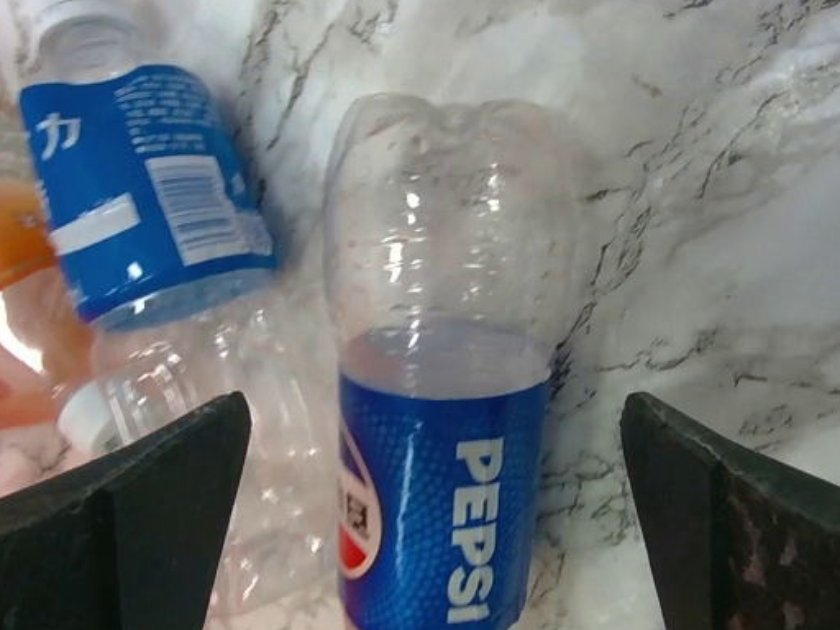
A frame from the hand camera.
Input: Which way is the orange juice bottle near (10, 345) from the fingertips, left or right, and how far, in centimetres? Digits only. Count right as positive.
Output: -14.8
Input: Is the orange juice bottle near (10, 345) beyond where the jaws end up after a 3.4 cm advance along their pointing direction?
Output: yes
